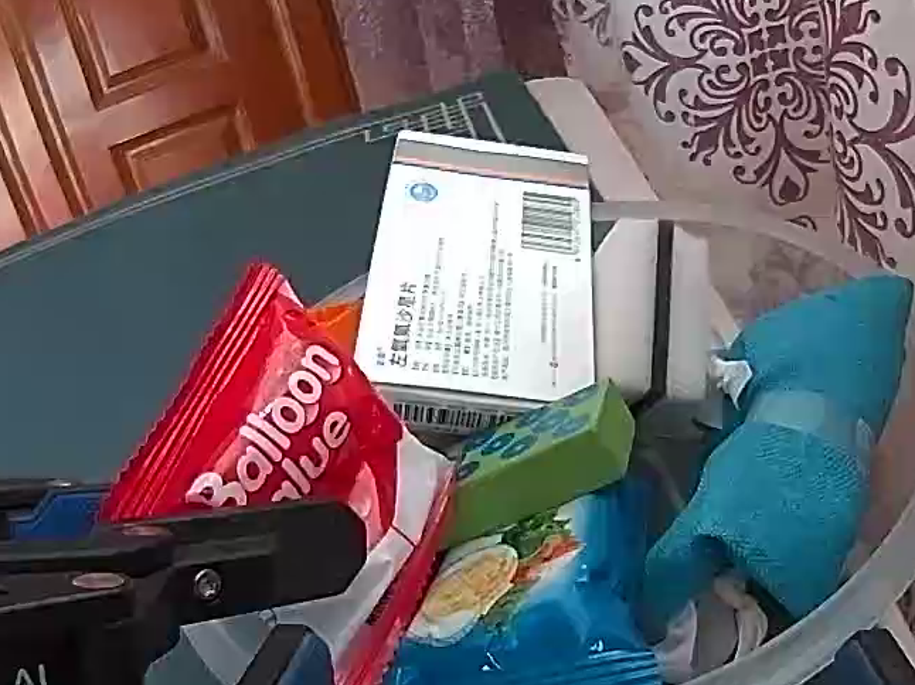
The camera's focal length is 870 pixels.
Would you mind estimating how wide the box at pixel (476, 300) is?
=> about 62 mm
distance from the blue noodle packet at pixel (523, 626) to the box at pixel (476, 300)?
=> about 102 mm
Which one is deeper in the image, the blue noodle packet at pixel (523, 626) or the box at pixel (476, 300)?
=> the box
